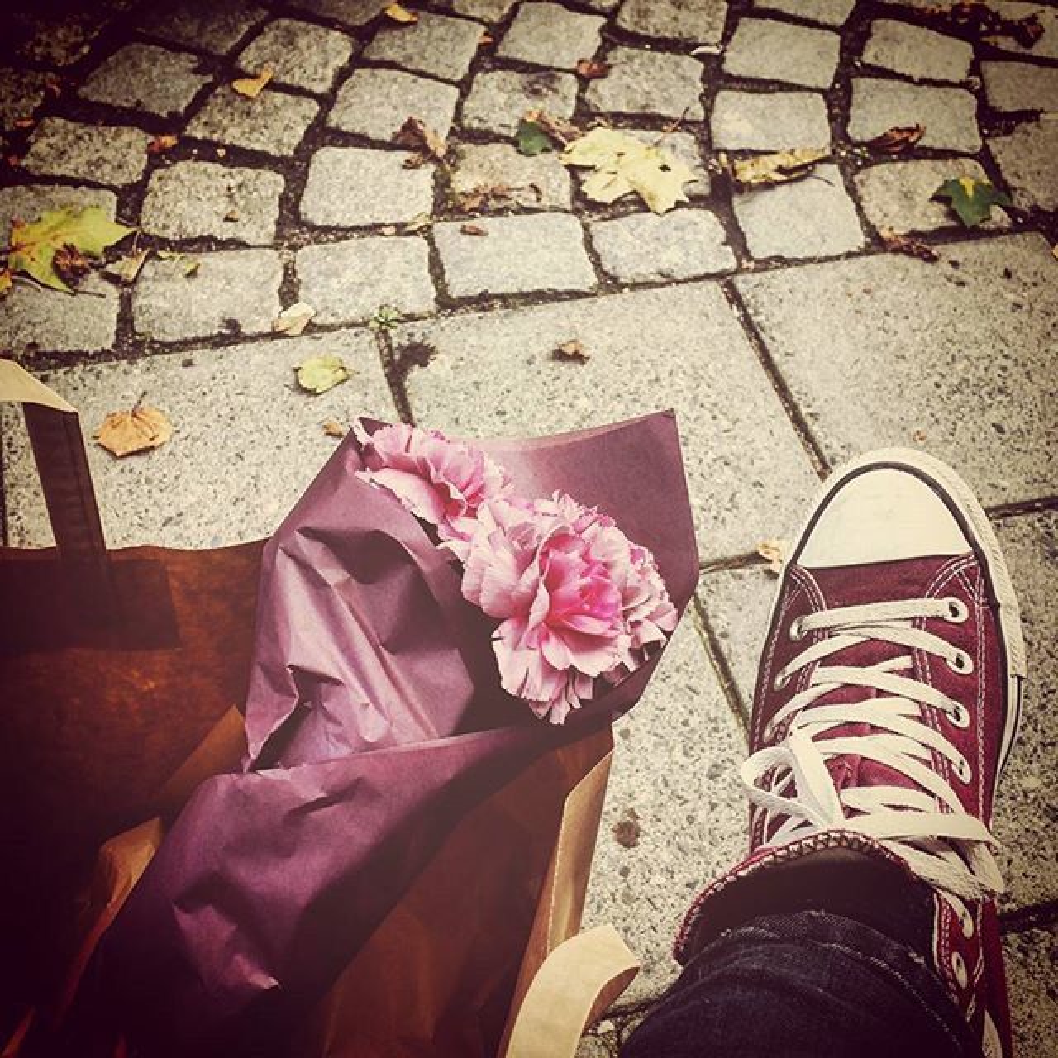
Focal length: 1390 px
**Question:** Which of these is closer to the viewer: the white shoelace or the stone paver block at column 625, row 382? Reply in plain English.
**Answer:** The nearer one is the white shoelace.

